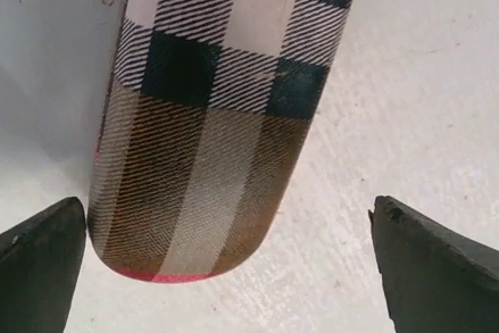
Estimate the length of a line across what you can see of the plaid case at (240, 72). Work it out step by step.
Physical size ≈ 5.9 cm
Endpoints: (116, 47), (322, 90)
Size in pixels = √((322 - 116)² + (90 - 47)²) = 210 px
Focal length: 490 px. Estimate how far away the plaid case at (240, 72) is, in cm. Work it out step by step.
Distance = focal length · physical size / size in pixels = 490 · 5.9 / 210 = 13.8 cm
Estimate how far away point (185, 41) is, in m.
0.120
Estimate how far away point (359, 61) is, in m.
0.186
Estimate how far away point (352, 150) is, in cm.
20.2
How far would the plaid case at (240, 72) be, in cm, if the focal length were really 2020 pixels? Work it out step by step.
Distance = focal length · physical size / size in pixels = 2020 · 5.9 / 210 = 56.8 cm
